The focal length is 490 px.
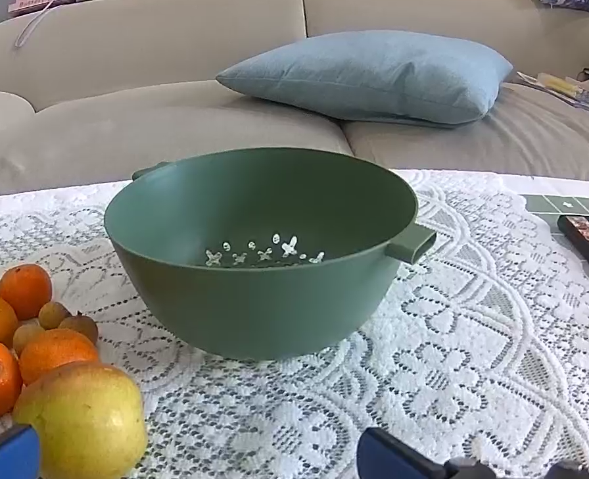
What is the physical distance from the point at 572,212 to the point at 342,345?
14.33 inches

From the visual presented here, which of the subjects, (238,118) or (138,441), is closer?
(138,441)

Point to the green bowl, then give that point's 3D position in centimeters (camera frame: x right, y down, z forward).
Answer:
[259, 291], at (-1.6, 2.4, 22.7)

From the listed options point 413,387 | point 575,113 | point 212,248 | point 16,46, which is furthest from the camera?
point 16,46

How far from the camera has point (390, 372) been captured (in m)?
0.282

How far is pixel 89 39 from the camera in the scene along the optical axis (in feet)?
3.812

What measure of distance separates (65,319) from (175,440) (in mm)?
115

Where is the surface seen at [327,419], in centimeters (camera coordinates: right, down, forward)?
(1.9, 9.4, 25.0)

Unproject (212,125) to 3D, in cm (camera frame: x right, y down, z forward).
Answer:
(-12.1, -17.8, 74.2)

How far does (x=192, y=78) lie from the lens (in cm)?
118.6

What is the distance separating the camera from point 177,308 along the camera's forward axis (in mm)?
247

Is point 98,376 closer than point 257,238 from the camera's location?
Yes

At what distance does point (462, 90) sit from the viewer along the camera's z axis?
65.7cm

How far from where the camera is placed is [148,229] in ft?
1.112

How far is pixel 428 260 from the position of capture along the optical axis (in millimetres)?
397

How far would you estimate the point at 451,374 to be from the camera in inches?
11.00

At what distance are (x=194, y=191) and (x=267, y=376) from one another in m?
0.164

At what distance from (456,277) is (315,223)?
12.0cm
